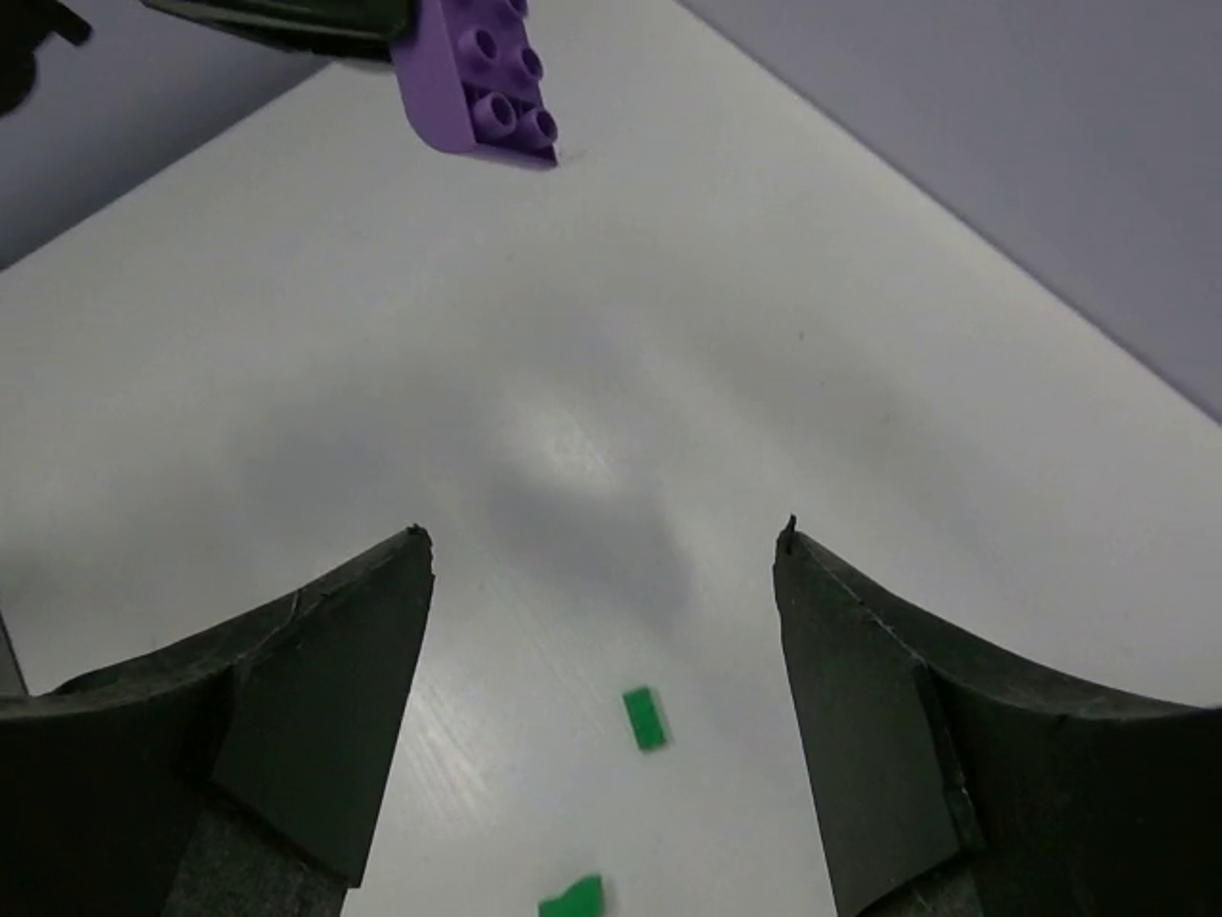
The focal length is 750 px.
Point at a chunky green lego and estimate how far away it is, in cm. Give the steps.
Pixel: (638, 702)
Opposite edges: (636, 688), (654, 748)
Apparent size = sqrt((654 - 636)^2 + (748 - 688)^2) = 63 px
Physical size: about 3.4 cm
Depth = focal length * physical size / apparent size = 750 * 3.4 / 63 = 40.5 cm
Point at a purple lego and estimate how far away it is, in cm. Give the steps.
Pixel: (468, 67)
Opposite edges: (400, 83), (537, 83)
Apparent size = 537 - 400 = 137 px
Physical size: about 3.4 cm
Depth = focal length * physical size / apparent size = 750 * 3.4 / 137 = 18.6 cm
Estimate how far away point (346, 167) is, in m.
0.63
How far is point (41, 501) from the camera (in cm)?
54.3
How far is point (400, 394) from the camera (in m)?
0.54
